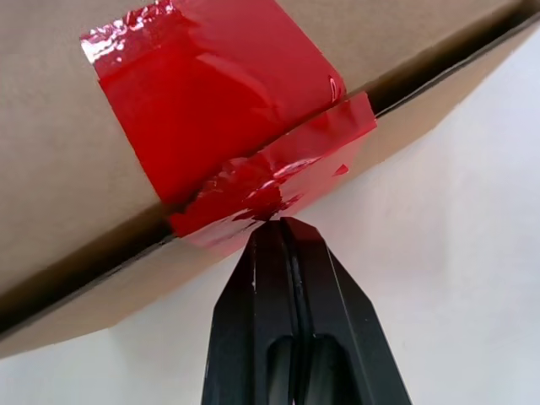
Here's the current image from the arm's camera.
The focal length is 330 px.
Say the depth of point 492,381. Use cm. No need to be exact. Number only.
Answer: 12
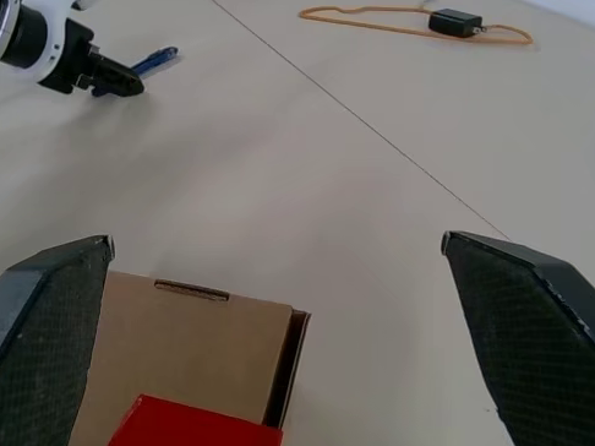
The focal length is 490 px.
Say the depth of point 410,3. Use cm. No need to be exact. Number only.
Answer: 68
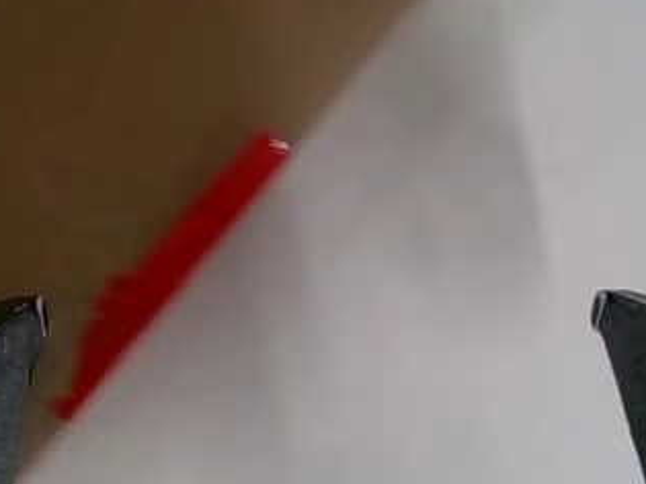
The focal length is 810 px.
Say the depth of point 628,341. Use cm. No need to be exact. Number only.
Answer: 10
